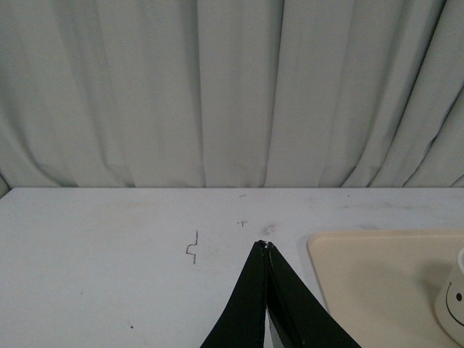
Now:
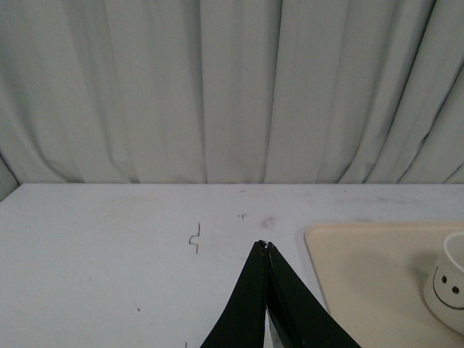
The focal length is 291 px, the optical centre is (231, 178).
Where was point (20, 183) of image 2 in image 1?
[11, 187]
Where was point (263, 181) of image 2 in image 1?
[264, 185]
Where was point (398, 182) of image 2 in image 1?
[404, 186]
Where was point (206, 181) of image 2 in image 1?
[204, 185]
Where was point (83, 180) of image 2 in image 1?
[77, 185]
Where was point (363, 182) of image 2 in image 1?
[368, 186]
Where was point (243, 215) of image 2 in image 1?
[243, 222]
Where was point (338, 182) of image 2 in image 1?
[341, 186]
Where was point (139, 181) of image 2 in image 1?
[135, 185]
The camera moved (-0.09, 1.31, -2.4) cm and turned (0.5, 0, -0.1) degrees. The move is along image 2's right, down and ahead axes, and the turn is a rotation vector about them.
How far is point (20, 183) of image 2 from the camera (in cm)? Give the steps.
Same point in image 1: (11, 187)
Lens distortion: small
Without the rotation = (11, 187) rotated by (-0.5, 0, 0.1) degrees = (11, 189)
Disparity in x = 11 - 20 = -9 px, too small to triangulate
Depth by eye: about 62.2 cm
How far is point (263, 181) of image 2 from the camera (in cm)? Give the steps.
Same point in image 1: (264, 185)
Lens distortion: small
Without the rotation = (264, 185) rotated by (-0.5, 0, 0.1) degrees = (264, 188)
Disparity in y = 188 - 181 = 7 px, too small to triangulate
Depth by eye: about 61.3 cm
